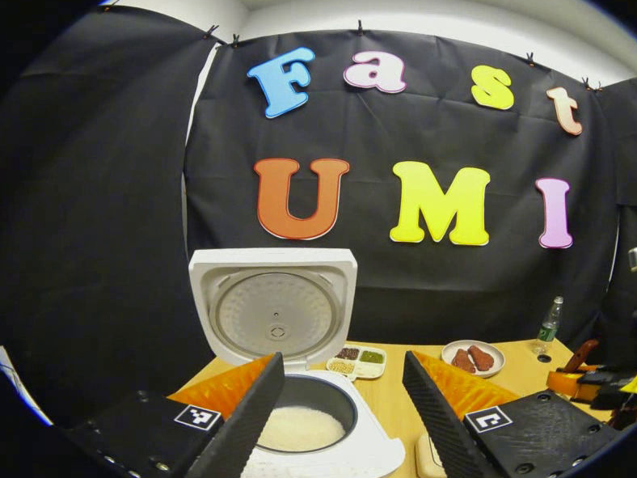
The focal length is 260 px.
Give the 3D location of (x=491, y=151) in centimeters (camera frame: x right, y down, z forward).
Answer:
(57.2, -34.7, 68.7)

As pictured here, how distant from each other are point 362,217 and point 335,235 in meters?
0.107

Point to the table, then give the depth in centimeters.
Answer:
[396,410], 41.3 centimeters

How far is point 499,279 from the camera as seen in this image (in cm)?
70.3

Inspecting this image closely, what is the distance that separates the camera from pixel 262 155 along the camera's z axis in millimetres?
826

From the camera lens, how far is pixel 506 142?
65.9 cm

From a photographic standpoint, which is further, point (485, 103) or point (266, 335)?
point (485, 103)

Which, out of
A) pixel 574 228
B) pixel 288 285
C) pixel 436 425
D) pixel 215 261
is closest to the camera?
pixel 436 425

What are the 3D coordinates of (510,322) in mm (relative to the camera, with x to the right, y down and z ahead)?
(680, 343, 694)

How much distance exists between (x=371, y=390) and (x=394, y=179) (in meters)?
0.693

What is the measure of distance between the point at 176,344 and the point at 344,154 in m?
0.957

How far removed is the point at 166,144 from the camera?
70.5cm

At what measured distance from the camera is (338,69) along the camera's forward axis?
2.474 ft

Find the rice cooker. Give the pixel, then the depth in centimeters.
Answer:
[324,426], 33.3 centimeters

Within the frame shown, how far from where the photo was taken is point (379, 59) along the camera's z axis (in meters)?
0.720

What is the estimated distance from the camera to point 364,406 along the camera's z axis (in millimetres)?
307

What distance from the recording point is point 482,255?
0.725 metres

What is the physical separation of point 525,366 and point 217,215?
1.112m

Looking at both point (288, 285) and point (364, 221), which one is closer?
point (288, 285)
